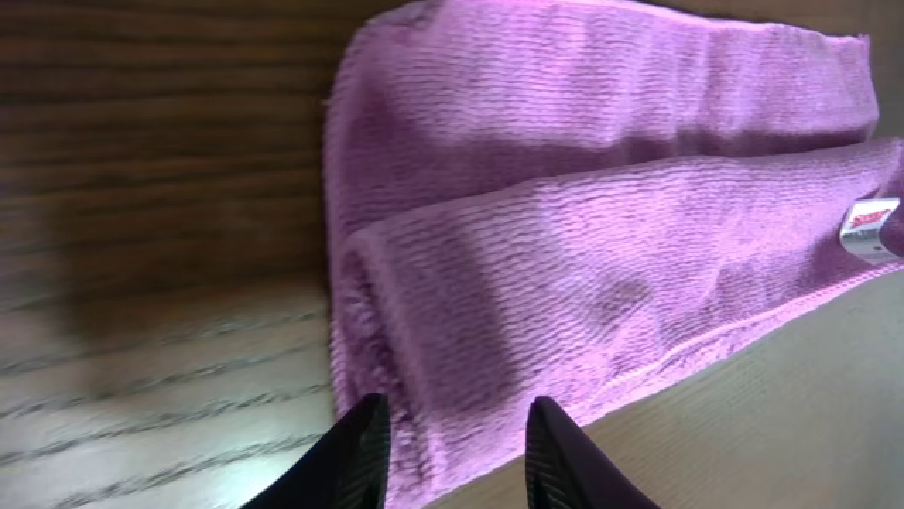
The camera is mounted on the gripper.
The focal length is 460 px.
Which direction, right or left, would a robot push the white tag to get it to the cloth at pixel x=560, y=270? left
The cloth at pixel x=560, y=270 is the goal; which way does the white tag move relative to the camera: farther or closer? closer
